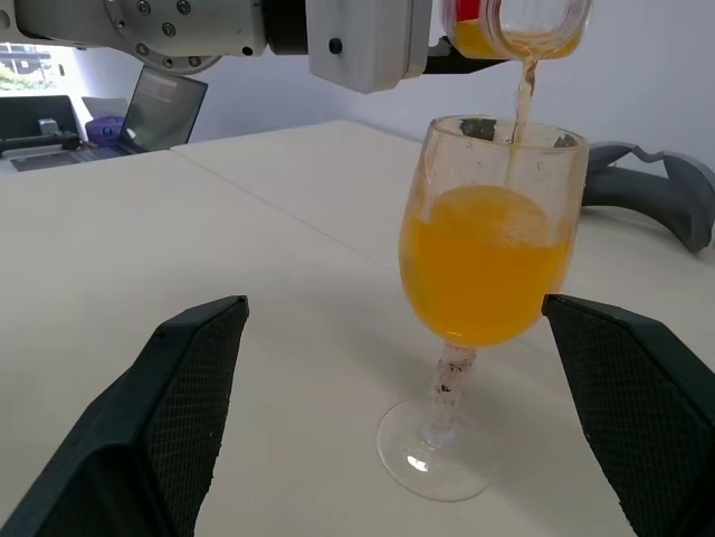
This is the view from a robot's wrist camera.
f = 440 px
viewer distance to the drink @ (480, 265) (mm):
159
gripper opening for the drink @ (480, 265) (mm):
62
